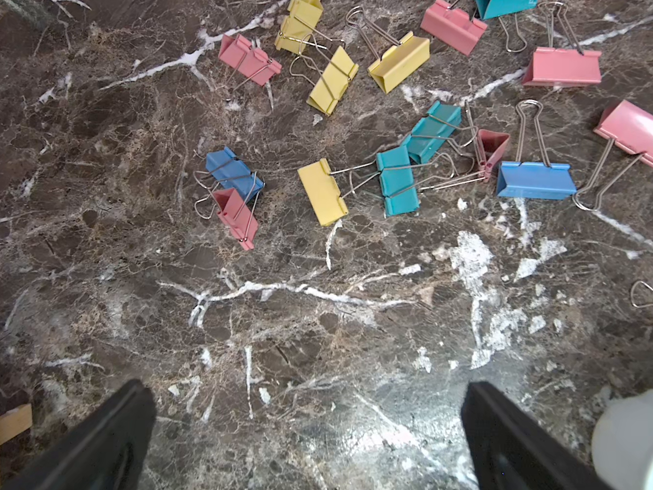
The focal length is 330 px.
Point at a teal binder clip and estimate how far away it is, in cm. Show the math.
Location: (433, 129)
Endpoints: (408, 155), (457, 106)
Apparent span = sqrt((457 - 408)^2 + (155 - 106)^2) = 69 px
Physical span ≈ 5.5 cm
Depth = focal length * physical span / apparent span = 330 * 5.5 / 69 = 26.3 cm
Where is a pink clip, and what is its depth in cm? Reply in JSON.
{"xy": [257, 67], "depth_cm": 29.7}
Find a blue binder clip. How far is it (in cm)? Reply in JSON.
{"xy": [525, 180], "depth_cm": 26.2}
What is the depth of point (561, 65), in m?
0.27
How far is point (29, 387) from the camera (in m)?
0.31
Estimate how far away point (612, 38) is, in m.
0.28
